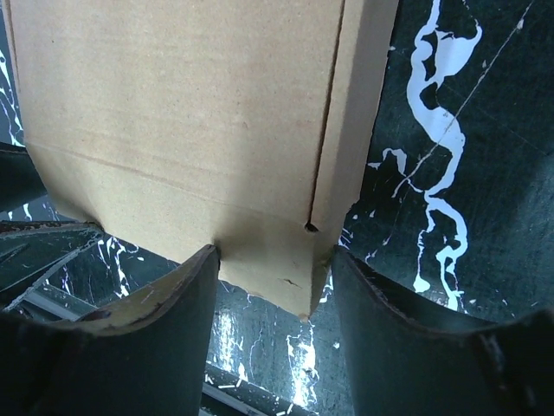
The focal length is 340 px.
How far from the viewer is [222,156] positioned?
12.6 centimetres

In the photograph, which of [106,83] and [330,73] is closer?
[330,73]

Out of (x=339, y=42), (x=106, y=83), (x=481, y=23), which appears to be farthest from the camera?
(x=106, y=83)

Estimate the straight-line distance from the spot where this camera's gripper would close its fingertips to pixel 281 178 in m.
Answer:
0.045

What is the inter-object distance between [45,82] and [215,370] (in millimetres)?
218

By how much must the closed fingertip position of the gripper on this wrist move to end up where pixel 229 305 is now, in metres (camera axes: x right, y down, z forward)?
(-0.031, 0.040, 0.067)

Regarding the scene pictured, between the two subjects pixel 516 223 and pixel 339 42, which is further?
pixel 516 223

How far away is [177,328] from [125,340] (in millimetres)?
30

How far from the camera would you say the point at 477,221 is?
0.456 feet

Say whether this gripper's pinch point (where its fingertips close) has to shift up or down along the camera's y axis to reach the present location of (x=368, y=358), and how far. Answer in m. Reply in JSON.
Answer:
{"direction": "down", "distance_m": 0.021}

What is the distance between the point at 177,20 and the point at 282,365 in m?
0.188

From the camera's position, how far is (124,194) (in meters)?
0.163

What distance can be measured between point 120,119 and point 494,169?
0.514 ft

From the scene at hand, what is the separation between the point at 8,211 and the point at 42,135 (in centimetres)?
8.7

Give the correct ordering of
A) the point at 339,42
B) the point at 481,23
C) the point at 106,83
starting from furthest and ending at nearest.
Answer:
1. the point at 106,83
2. the point at 481,23
3. the point at 339,42

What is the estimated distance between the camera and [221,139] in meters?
0.125

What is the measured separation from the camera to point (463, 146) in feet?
0.443

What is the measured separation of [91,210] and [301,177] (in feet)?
0.445

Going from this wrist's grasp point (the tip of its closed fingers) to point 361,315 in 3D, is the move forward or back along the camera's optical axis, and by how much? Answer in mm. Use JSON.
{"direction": "back", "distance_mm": 50}

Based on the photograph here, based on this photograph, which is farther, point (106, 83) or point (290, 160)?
point (106, 83)

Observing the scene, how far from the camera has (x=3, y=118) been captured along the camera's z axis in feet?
0.958

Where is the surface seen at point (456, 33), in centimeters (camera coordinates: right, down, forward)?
(6.7, -6.8, 12.8)

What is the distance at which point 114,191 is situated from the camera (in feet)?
0.546

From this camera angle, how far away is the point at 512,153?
0.420 ft

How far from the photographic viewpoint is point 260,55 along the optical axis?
0.109 metres

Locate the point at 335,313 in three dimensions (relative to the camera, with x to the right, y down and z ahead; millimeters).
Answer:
(29, 54, 181)

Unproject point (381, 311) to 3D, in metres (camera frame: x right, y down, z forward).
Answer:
(0.024, 0.024, 0.081)
